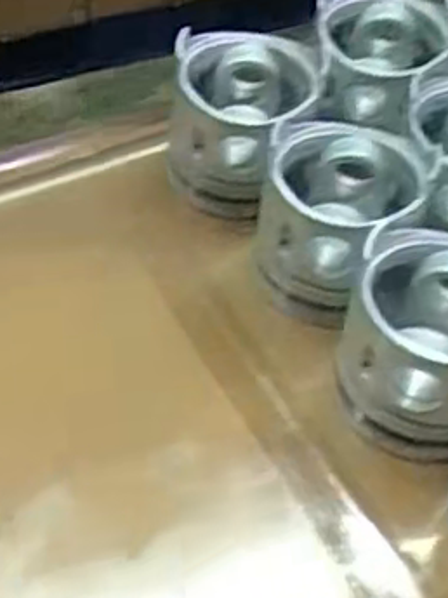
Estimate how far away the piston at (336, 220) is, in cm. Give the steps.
Edge pixels: (332, 122), (332, 326)
True span ≈ 13.7 cm
Span in the image = 326 - 122 = 204 px
Focal length ≈ 1020 px
Depth = focal length * true span / span in the image = 1020 * 13.7 / 204 = 68.5 cm
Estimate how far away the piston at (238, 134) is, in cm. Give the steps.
Edge pixels: (243, 32), (243, 219)
True span ≈ 13.7 cm
Span in the image = 219 - 32 = 187 px
Depth = focal length * true span / span in the image = 1020 * 13.7 / 187 = 74.7 cm
